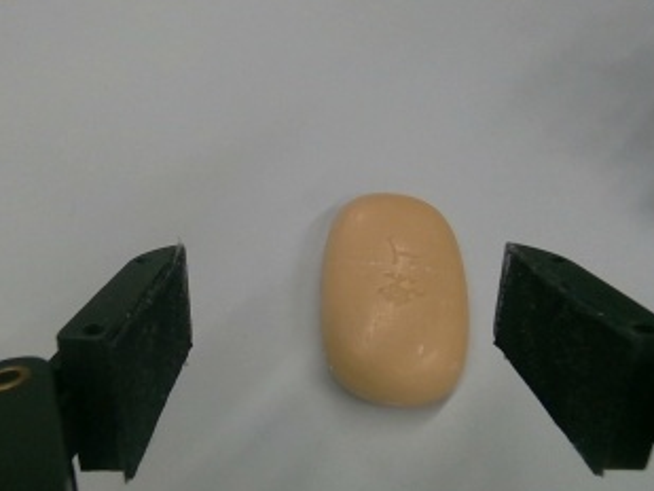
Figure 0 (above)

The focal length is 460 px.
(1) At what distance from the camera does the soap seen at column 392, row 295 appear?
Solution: 17.1 centimetres.
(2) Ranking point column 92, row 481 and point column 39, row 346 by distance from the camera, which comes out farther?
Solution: Point column 39, row 346.
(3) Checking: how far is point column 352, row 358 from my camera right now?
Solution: 16.3 centimetres.
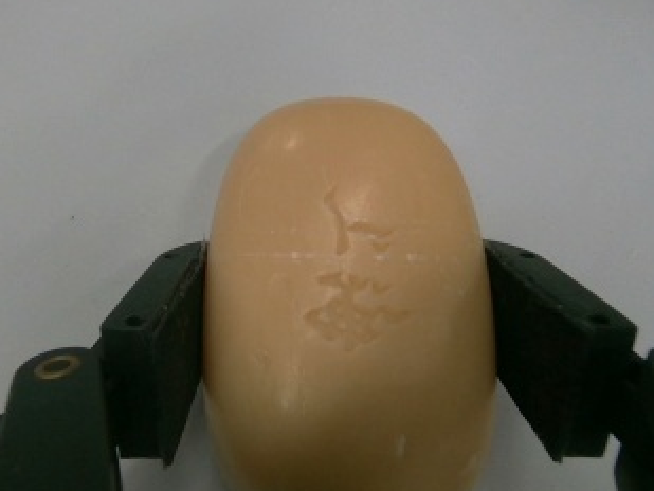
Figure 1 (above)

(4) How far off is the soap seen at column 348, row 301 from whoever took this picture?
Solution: 7.2 centimetres.
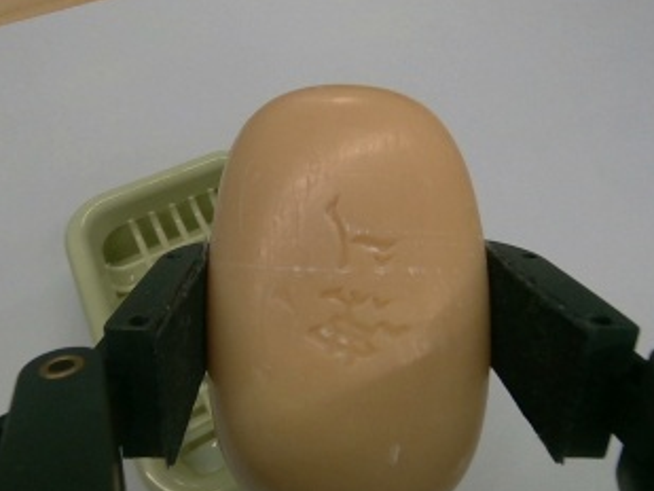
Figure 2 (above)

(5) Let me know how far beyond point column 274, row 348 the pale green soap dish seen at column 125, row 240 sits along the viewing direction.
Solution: 10.9 centimetres.
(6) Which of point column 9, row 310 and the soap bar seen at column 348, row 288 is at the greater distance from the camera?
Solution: Point column 9, row 310.
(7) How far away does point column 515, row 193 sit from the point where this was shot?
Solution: 23.2 centimetres.
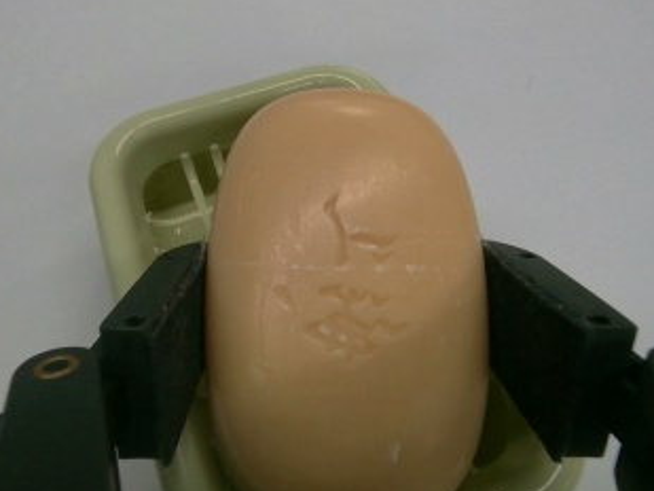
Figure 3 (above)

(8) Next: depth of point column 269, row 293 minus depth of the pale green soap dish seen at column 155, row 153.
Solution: -4.8 centimetres.
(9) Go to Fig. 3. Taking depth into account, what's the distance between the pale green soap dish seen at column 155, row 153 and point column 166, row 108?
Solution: 1.2 centimetres.
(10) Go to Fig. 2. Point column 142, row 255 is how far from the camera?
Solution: 17.9 centimetres.
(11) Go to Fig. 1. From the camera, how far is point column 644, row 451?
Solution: 6.4 centimetres.
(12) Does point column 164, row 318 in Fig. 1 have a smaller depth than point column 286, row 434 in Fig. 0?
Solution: Yes.
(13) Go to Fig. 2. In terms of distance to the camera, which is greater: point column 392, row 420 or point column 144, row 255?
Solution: Point column 144, row 255.
